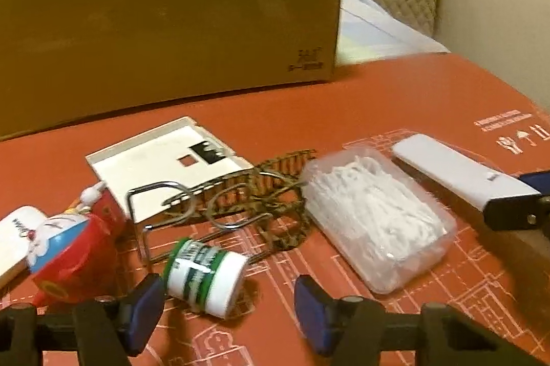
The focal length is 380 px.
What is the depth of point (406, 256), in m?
0.174
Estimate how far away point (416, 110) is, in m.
0.323
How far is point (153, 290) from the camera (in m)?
0.125
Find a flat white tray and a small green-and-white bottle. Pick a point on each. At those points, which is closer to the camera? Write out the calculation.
Flat white tray: pixel (160, 161), depth: about 27.1 cm
Small green-and-white bottle: pixel (204, 269), depth: about 16.4 cm
Compare the depths: 16.4 < 27.1
Closer to the camera: small green-and-white bottle
